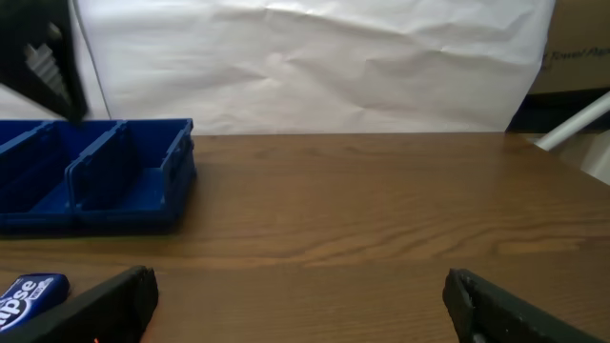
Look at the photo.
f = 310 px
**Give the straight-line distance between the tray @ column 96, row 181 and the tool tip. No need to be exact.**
14 in.

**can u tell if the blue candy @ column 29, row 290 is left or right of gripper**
Left.

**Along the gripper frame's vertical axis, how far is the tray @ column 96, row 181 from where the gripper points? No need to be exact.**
Down 4 in.

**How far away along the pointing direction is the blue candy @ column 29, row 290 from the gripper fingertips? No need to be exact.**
4 in.

